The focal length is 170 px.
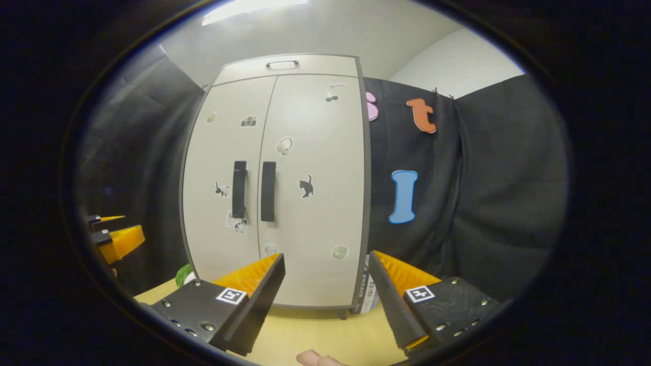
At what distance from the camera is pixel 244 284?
8.1cm

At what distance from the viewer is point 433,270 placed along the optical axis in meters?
0.772

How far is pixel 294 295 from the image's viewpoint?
37.7cm

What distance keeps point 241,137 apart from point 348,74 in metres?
0.389

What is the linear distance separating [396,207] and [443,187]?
1.037ft

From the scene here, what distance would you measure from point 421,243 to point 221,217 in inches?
41.11

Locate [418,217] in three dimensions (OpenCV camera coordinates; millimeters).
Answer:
(548, 208, 842)

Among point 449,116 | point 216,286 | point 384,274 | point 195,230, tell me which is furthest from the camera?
point 449,116

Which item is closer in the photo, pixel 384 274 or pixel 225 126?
pixel 384 274

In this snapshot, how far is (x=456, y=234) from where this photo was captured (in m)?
0.693

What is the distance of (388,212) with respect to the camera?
34.21 inches

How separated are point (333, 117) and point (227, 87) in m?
0.393

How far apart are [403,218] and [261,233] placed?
0.780 metres

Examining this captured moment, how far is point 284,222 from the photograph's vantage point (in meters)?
0.374

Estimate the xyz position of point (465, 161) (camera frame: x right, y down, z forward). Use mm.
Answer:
(815, -168, 689)

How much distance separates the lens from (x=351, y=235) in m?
0.383

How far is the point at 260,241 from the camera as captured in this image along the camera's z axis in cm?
37.0

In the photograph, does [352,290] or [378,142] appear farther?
[378,142]

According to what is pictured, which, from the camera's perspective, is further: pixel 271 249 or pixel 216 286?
pixel 271 249

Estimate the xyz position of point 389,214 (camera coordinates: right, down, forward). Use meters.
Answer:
(0.361, 0.177, 0.869)

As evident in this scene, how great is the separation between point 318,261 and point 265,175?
0.903ft

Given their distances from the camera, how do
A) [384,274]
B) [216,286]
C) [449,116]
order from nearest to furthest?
[216,286], [384,274], [449,116]

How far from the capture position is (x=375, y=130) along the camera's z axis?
34.05 inches
